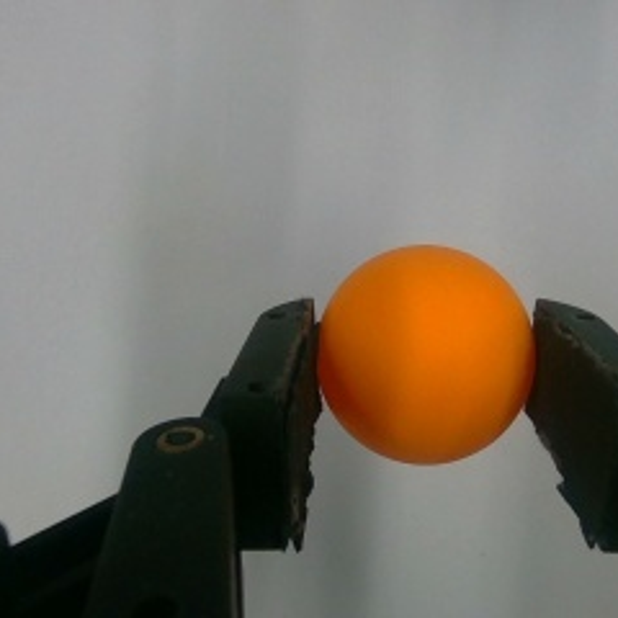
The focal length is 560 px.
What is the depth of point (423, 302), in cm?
8.2
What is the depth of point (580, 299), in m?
0.21
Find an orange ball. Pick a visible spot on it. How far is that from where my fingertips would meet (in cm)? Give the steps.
Where the fingertips would meet: at (423, 346), depth ≈ 11.4 cm
Orange ball: at (426, 346), depth ≈ 7.9 cm
Ahead = object depth − fingertip depth = 7.9 − 11.4 = -3.5 cm
Right of the fingertips ≈ -0.3 cm
Down from the fingertips ≈ -0.2 cm
Total distance = √(ahead² + right² + down²) = √((-3.5)² + (-0.3)² + (-0.2)²) = 3.5 cm
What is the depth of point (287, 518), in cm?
7.1
